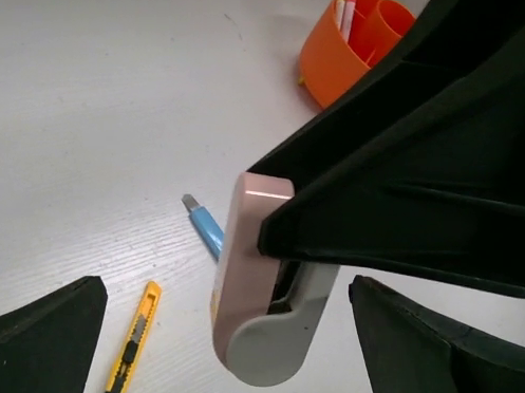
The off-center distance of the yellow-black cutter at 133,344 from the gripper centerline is 3.1in to the left.
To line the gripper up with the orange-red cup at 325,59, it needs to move 4.0in to the right.
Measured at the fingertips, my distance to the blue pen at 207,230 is 9.3in.
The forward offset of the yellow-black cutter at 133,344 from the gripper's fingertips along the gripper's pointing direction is 2.1in.
